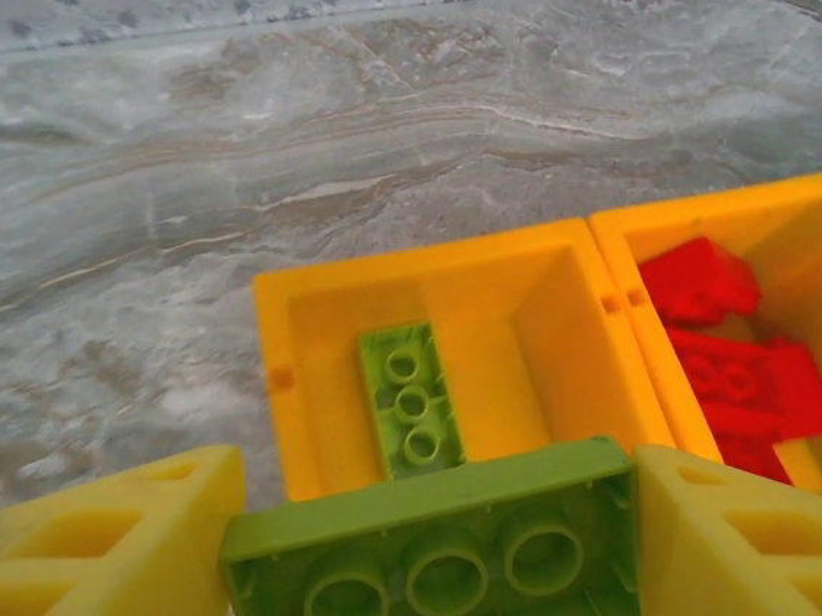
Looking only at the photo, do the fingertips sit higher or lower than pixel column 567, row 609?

Higher.

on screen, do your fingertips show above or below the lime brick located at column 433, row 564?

Above.

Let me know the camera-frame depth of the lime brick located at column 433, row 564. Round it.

3 inches.

